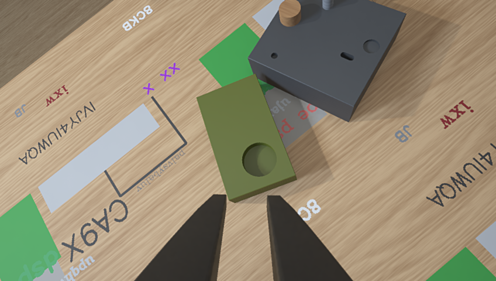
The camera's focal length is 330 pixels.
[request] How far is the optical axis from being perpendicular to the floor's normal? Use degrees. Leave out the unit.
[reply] 71
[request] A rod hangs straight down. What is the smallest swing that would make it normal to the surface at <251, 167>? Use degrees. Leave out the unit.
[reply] 0
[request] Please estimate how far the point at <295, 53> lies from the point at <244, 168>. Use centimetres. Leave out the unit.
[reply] 12
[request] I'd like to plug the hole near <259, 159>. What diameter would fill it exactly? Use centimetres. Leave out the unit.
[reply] 3
